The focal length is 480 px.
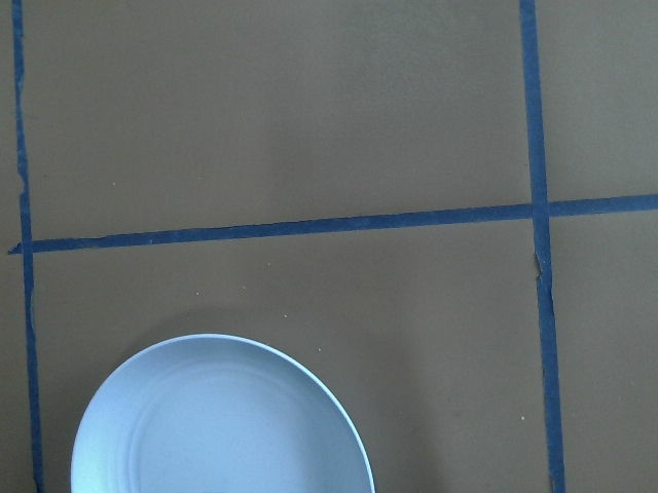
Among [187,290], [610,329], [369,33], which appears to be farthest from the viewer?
[187,290]

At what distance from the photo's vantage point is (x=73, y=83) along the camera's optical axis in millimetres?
388

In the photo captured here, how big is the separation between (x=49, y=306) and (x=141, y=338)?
86 mm

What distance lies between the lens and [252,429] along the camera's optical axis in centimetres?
35.5

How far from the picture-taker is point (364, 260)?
1.133 feet

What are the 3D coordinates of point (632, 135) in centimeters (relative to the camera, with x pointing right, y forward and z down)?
(20.0, 31.3, -7.3)

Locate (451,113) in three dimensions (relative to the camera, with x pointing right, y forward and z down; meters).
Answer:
(0.085, 0.334, -0.092)

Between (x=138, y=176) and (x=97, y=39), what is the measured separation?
0.386 ft

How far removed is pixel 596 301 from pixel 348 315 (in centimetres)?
16.8

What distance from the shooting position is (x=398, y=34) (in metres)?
0.340

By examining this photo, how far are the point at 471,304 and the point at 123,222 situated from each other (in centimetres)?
27.4

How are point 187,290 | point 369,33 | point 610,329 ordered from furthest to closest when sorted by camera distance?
1. point 187,290
2. point 369,33
3. point 610,329

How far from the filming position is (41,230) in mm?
394

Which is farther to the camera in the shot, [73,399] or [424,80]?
[73,399]

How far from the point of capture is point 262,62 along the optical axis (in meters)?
0.358

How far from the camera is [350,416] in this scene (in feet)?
1.142

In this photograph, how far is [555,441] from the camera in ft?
1.056

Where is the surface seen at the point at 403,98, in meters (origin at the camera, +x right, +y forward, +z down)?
(0.052, 0.340, -0.105)

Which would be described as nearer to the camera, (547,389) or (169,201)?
(547,389)

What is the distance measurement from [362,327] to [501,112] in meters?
0.179

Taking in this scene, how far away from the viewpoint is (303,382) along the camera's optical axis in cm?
33.4

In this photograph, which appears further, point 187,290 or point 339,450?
point 187,290

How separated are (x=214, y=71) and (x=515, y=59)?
8.66 inches
